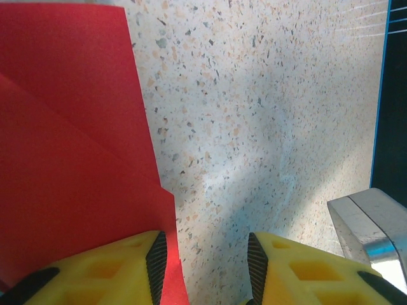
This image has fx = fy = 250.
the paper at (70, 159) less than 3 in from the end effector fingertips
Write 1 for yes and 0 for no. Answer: 1
